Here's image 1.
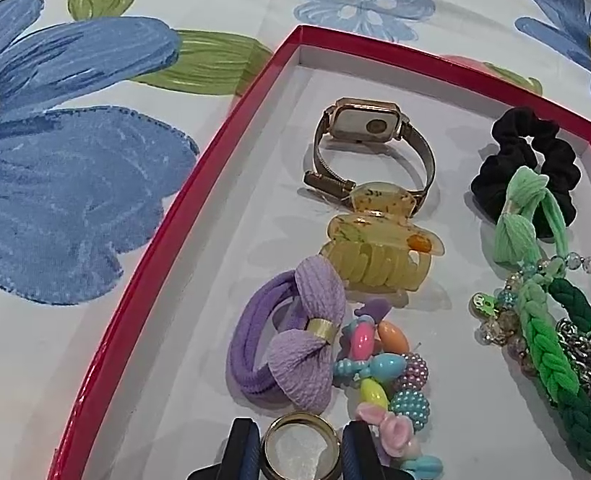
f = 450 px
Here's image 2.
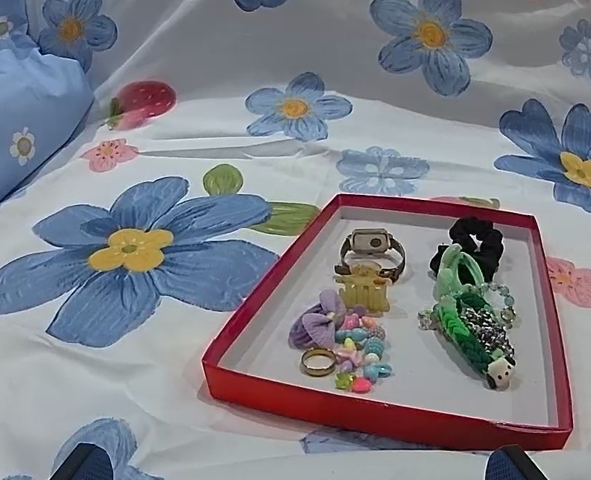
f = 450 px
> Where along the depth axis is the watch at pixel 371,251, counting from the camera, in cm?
around 40.7 cm
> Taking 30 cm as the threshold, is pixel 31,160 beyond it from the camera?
yes
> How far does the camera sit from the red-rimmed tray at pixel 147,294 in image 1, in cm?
around 12.8 cm
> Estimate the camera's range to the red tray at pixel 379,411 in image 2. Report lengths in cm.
around 21.0 cm
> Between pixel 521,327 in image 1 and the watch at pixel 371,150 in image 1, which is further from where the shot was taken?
the watch at pixel 371,150 in image 1
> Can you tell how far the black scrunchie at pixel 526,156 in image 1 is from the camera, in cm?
around 21.6 cm
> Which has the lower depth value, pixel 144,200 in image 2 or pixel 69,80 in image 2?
pixel 144,200 in image 2
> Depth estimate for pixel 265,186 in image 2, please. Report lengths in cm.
around 51.5 cm
